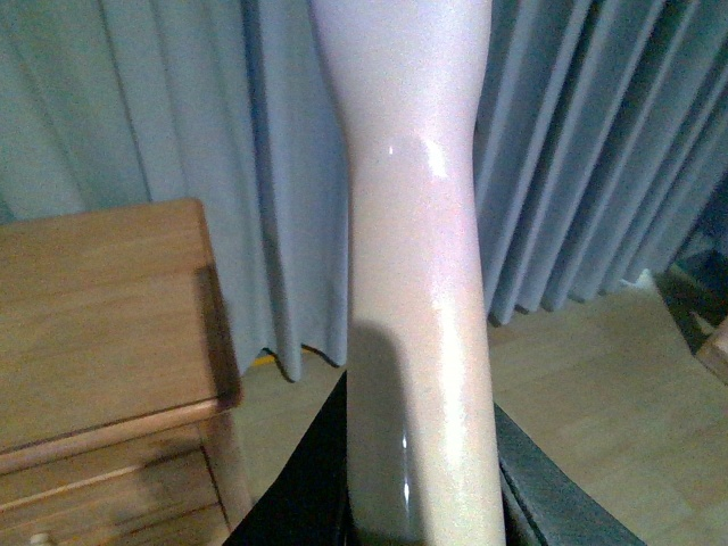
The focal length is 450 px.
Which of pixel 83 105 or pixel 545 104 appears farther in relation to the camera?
pixel 545 104

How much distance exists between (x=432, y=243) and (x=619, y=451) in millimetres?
1169

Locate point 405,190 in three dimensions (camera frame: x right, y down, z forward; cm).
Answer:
(0.7, -1.5, 7.7)

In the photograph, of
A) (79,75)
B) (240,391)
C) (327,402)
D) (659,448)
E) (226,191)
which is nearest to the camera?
(327,402)

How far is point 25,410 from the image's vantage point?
17.45 inches

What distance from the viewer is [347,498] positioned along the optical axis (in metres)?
0.070

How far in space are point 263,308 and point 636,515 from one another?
86.8 centimetres

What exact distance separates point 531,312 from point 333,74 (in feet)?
4.540

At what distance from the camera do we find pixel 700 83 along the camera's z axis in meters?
0.866

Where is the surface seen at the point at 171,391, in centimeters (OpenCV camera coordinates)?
(-20.0, 11.9, 47.0)

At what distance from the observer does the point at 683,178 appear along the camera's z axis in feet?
3.465

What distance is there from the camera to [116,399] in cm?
45.9

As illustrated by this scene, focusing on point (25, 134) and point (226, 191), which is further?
point (226, 191)

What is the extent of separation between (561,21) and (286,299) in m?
0.700

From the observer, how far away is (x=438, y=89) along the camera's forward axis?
0.081 m

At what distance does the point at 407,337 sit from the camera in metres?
0.070

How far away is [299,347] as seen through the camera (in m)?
1.069
